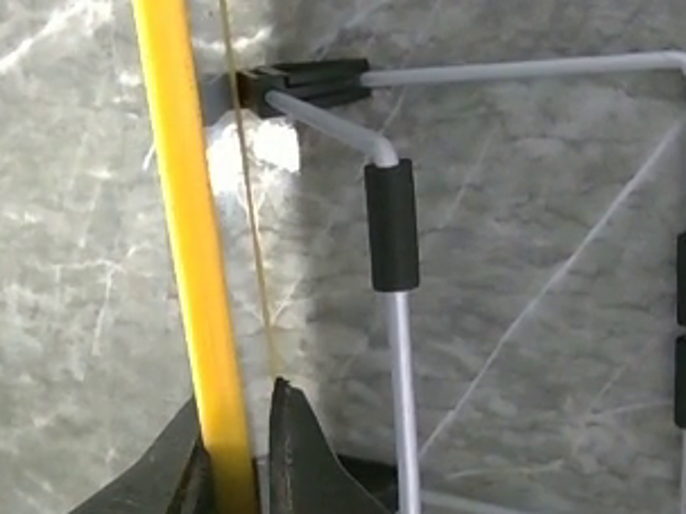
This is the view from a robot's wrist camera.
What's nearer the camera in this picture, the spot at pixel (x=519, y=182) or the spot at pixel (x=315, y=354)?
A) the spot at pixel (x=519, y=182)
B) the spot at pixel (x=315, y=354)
A) the spot at pixel (x=519, y=182)
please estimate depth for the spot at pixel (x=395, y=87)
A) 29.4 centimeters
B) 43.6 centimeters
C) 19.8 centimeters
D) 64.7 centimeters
A) 29.4 centimeters
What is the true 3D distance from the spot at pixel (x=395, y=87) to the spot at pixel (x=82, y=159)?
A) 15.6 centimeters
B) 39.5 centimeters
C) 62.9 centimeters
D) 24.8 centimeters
A) 15.6 centimeters
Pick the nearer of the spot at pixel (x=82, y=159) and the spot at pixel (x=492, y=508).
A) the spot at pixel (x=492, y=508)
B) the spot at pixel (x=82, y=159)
A) the spot at pixel (x=492, y=508)
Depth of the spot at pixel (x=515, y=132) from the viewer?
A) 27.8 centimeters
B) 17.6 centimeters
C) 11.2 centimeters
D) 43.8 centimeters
A) 27.8 centimeters
